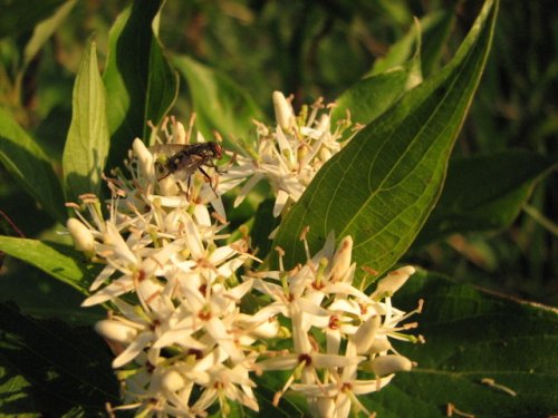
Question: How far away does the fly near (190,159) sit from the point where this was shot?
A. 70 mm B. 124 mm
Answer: B. 124 mm

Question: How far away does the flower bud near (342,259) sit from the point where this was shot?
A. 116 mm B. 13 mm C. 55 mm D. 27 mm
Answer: A. 116 mm

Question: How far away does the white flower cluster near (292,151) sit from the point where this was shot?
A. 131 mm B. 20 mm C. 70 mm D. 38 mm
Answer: A. 131 mm

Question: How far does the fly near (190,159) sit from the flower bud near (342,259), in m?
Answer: 0.022 m.

